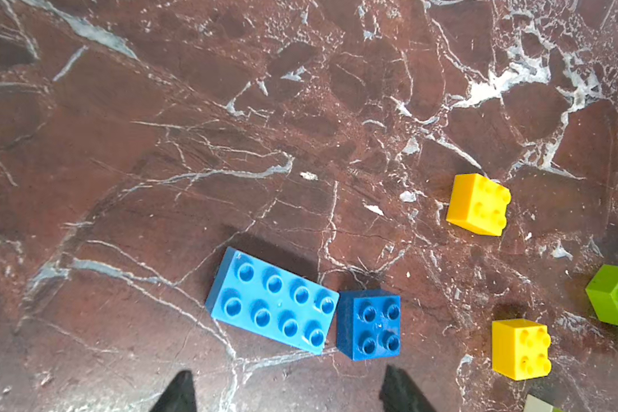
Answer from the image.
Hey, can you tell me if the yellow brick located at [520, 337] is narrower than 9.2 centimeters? Yes.
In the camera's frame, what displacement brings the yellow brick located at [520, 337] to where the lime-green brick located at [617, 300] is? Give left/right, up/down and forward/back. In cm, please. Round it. Right 10 centimeters, up 1 centimeter and forward 4 centimeters.
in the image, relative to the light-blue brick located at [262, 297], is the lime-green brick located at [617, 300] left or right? Right.
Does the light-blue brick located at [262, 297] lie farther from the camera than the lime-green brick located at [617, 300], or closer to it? Closer.
